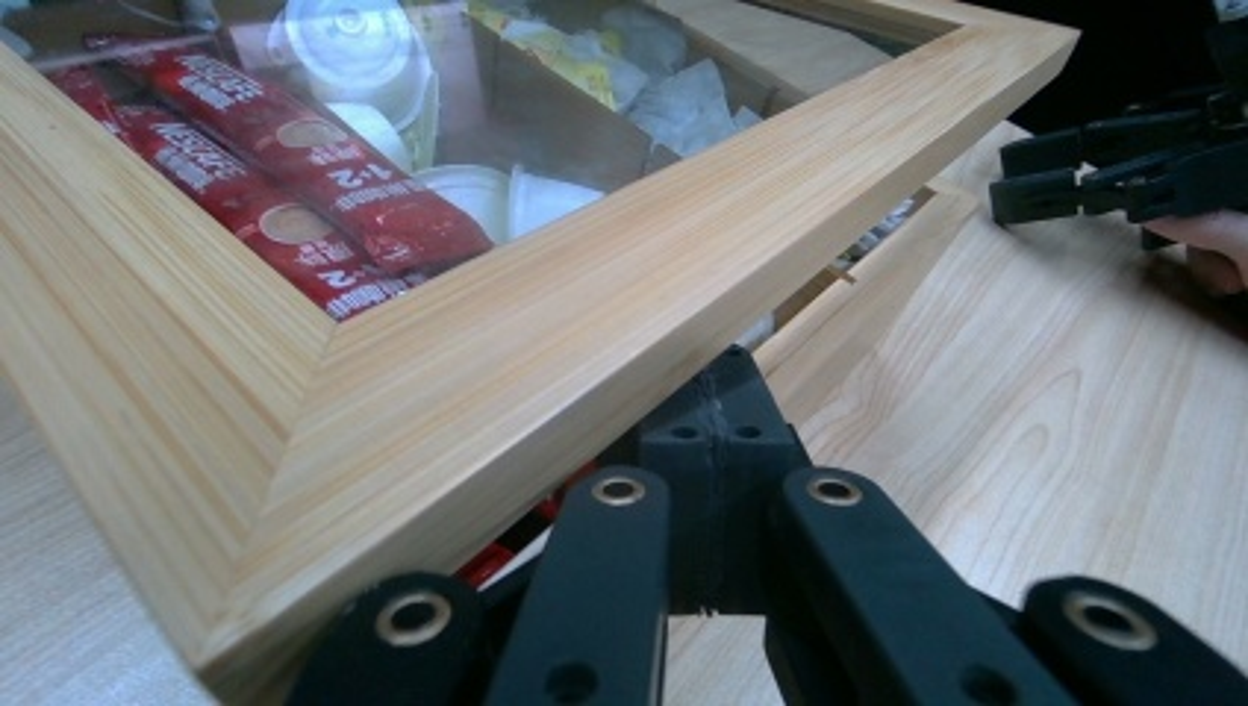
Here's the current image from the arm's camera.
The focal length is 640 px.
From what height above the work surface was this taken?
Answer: 17.2 centimetres
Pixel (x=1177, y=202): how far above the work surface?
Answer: 5.4 centimetres
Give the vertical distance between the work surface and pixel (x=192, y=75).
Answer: 7.2 centimetres
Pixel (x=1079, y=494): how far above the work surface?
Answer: 0.0 centimetres
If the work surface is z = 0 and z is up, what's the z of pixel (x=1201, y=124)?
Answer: 7.2 centimetres
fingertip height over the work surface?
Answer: 8.5 centimetres
